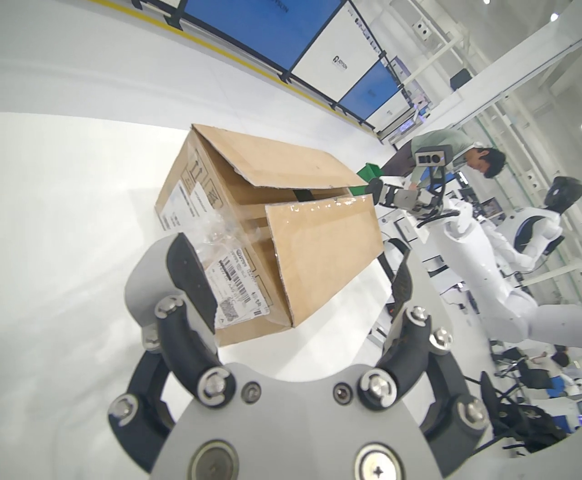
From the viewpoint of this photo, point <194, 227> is 25.8 centimeters away.
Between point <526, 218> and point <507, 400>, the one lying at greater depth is point <507, 400>.
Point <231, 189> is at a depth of 22.5 centimeters.
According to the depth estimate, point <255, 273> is 20.9 centimeters from the camera.
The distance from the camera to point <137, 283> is 7.8 centimeters.
